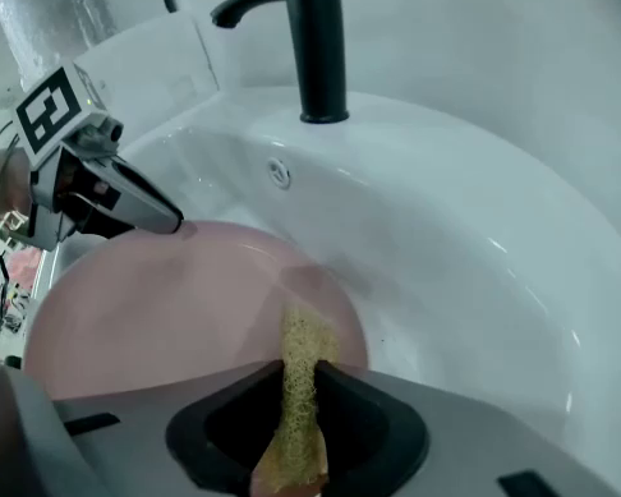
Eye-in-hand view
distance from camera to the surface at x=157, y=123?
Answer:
30.9 cm
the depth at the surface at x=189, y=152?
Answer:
29.0 cm
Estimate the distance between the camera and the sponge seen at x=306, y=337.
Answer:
10.6 cm
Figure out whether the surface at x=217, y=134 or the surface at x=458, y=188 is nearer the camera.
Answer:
the surface at x=458, y=188
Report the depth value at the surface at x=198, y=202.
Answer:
30.3 cm
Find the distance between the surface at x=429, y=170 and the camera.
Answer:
10.3 cm
